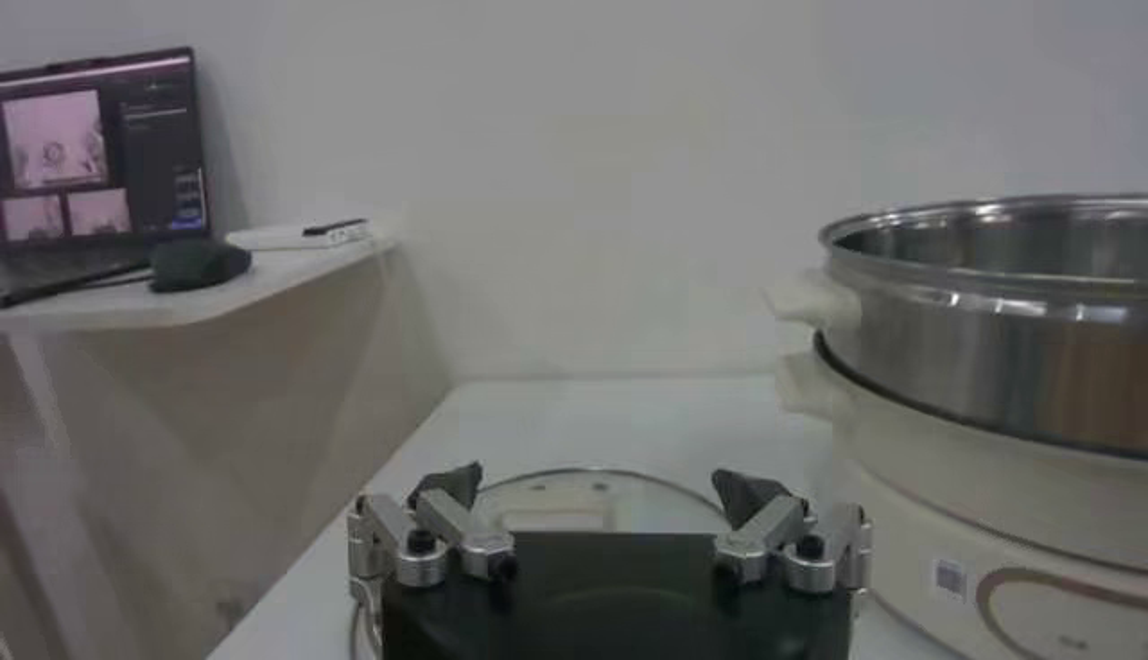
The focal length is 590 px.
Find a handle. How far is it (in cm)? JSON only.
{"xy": [808, 298], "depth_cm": 34.7}
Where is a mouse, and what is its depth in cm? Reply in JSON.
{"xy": [192, 262], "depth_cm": 51.3}
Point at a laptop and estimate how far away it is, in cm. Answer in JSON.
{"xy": [101, 147], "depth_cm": 77.8}
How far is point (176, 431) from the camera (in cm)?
95.3
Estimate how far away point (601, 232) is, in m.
0.727
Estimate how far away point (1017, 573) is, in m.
0.286
